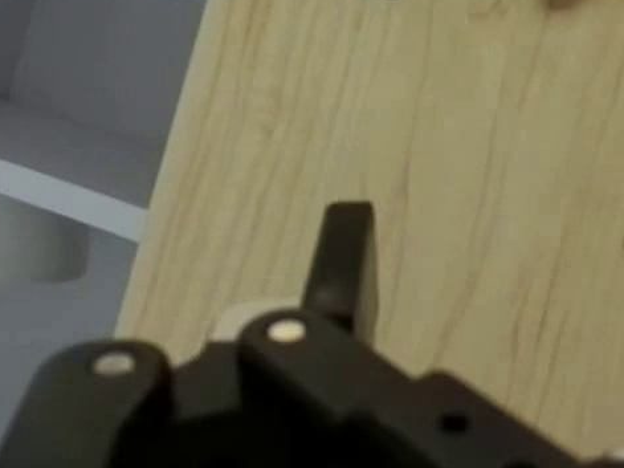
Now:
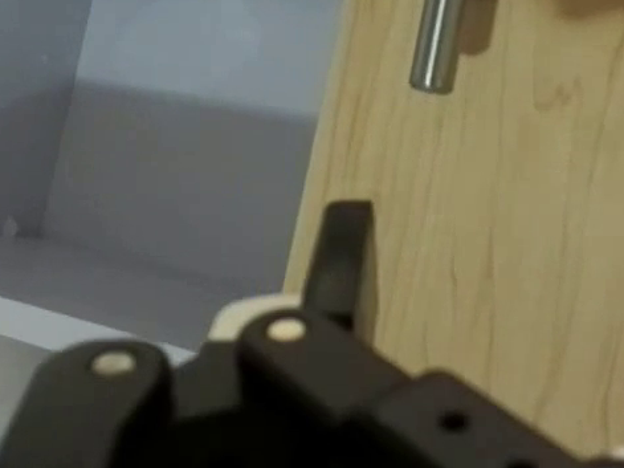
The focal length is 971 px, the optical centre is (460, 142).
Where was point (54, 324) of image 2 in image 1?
[40, 185]
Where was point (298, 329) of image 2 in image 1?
on the gripper
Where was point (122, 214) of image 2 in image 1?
[88, 86]
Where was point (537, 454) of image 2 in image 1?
on the gripper
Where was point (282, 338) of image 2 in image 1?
on the gripper
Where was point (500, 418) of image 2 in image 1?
on the gripper
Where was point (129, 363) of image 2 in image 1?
on the gripper
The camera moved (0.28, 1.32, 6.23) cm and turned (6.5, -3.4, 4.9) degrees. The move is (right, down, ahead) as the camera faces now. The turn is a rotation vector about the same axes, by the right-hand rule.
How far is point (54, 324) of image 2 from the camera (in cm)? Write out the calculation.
Same point in image 1: (40, 185)
Lens distortion: small
Corrected for the turn = (40, 185) rotated by (-6.5, 3.4, -4.9) degrees = (111, 327)
Disparity in x = 111 - 54 = 57 px
Pixels from centre = 111 - 460 = -349 px
Depth = (focal length · move right - pixels from centre · move ahead) / disparity = (971 · 0.28 - (-349) · 6.23) / 57 = (271.88 - (-2174.27)) / 57 = 2446.15 / 57 = 42.9 cm
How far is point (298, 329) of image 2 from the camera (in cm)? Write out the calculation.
Same point in image 1: it moves with the camera, so can't triangulate
Depth ≈ 11.4 cm
